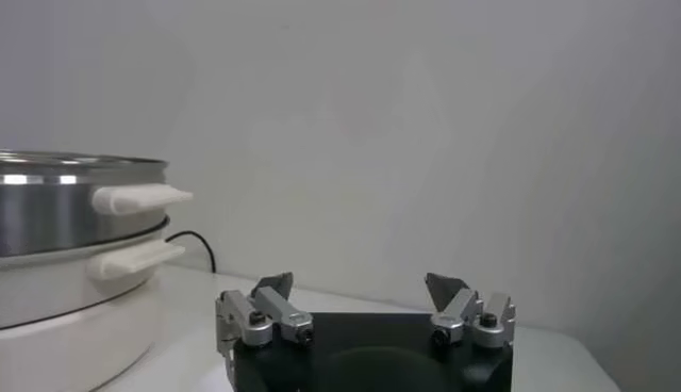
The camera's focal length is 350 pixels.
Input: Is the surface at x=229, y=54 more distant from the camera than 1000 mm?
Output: No.
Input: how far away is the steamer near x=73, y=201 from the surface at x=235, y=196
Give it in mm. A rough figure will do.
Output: 370
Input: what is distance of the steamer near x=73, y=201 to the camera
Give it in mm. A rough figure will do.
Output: 289
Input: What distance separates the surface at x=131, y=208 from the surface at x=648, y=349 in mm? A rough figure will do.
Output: 679
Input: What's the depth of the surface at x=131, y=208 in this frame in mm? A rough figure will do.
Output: 300
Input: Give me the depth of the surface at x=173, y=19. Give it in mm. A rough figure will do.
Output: 669
